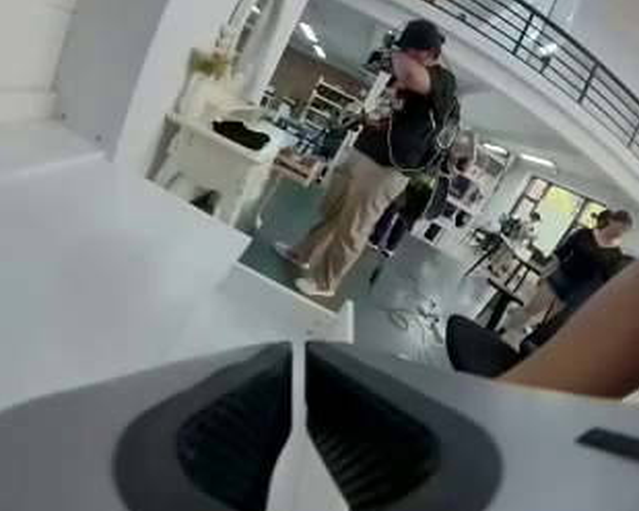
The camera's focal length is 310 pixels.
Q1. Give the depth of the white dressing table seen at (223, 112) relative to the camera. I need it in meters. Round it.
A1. 1.23

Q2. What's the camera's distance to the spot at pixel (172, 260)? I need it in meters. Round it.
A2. 0.47

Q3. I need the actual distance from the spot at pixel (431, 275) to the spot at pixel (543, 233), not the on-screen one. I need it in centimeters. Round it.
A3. 312

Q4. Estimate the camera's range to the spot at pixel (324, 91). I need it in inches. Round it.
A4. 182

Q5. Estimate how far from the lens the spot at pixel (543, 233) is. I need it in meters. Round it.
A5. 5.13

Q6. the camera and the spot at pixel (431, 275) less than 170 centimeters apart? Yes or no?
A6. No

